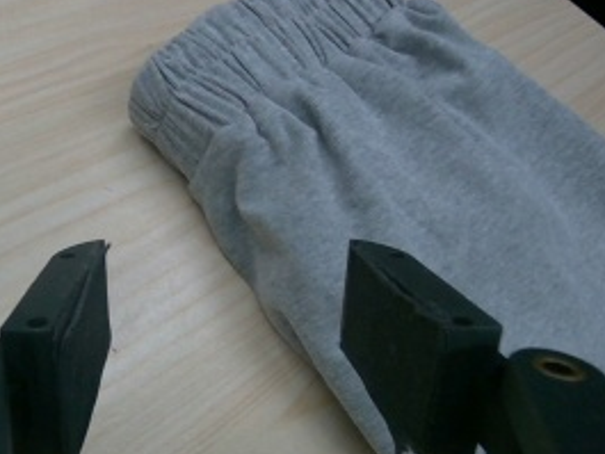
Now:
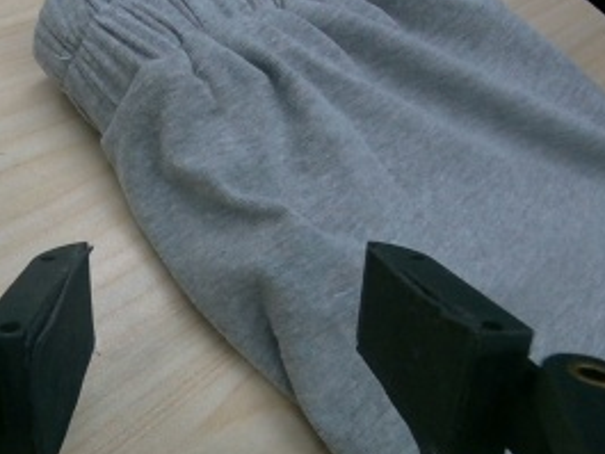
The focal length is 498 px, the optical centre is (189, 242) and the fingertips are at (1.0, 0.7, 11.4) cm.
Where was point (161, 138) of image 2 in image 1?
[235, 188]
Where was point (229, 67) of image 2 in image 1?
[285, 125]
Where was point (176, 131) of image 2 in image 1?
[244, 182]
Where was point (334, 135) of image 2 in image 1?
[373, 173]
